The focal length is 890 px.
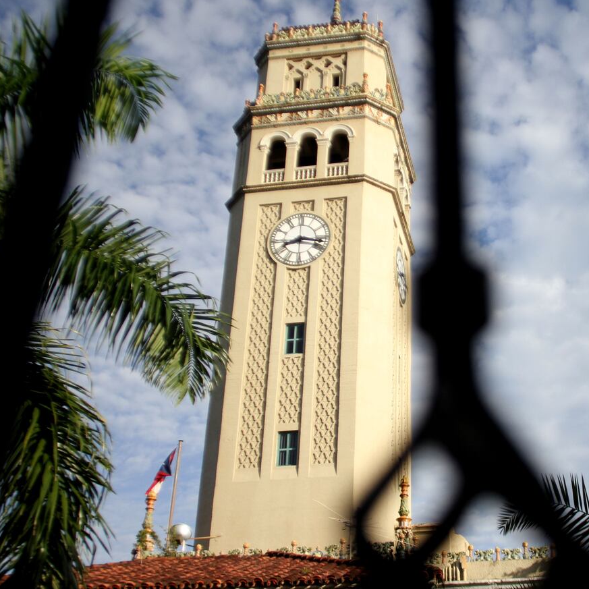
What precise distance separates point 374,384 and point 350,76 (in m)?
13.8

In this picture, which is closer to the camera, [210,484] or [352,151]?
[210,484]

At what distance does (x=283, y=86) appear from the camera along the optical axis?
3751 cm

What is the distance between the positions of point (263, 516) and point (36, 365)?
21342mm

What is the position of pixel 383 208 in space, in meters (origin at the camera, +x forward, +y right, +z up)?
(33.78, 3.37, 3.27)

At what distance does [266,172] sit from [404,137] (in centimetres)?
664

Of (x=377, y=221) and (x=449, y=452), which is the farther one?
(x=377, y=221)

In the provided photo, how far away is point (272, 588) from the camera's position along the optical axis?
1907 centimetres

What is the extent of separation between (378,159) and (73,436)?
93.2ft

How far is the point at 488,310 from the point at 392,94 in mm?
37053

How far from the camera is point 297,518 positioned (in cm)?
2762

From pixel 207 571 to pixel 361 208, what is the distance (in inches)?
630

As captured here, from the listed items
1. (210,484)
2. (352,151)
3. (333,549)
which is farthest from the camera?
(352,151)

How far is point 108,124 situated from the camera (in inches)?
346

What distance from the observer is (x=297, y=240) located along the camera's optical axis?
109 ft

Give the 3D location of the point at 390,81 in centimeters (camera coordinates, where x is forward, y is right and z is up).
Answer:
(3787, 407, 906)

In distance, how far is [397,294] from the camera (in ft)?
108

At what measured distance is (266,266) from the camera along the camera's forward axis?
1292 inches

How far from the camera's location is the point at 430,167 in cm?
146

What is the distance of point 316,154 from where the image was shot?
35.8m

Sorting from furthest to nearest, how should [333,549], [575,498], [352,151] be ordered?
[352,151] → [333,549] → [575,498]

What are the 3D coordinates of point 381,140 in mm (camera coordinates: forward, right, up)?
(35315, 3446, 6090)

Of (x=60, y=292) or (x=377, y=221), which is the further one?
(x=377, y=221)
